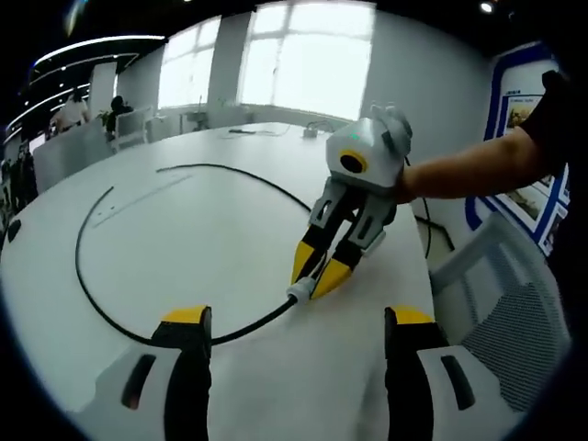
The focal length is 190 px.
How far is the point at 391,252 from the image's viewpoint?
0.312m

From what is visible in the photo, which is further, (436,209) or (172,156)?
(436,209)

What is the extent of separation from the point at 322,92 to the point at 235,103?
51.44 inches

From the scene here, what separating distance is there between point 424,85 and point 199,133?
2315 millimetres

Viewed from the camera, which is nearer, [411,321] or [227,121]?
[411,321]

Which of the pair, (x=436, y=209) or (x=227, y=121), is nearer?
(x=436, y=209)

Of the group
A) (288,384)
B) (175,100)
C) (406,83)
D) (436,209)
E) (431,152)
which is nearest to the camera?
(288,384)

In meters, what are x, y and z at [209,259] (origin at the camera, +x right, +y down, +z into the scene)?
(-0.114, 0.048, 0.232)

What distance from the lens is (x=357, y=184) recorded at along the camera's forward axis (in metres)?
0.196

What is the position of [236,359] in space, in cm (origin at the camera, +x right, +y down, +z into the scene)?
(-5.5, 12.4, 13.7)

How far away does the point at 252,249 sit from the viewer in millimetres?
265

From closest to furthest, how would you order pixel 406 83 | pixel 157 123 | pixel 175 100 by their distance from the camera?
pixel 406 83, pixel 157 123, pixel 175 100

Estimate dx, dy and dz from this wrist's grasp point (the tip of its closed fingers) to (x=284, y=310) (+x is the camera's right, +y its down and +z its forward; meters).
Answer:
(-0.016, 0.024, 0.051)

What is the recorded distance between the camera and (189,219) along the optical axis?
0.968 feet

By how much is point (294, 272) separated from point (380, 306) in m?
0.121

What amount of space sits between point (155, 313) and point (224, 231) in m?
0.165

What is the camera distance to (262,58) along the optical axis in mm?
1996

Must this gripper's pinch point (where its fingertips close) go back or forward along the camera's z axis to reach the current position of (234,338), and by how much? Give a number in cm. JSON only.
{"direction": "forward", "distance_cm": 3.1}

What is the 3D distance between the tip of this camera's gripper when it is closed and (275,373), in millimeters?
80

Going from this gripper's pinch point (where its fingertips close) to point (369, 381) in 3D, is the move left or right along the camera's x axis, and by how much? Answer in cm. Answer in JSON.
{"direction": "right", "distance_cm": 6.6}

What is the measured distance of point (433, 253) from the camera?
1789mm

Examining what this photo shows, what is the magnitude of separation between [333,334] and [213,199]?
31.9cm

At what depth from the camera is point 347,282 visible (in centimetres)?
24.2

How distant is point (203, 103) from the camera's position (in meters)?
2.618

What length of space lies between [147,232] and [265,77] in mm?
2789

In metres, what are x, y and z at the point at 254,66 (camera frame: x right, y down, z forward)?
(-0.629, -2.252, 2.099)

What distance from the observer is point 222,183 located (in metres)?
0.430
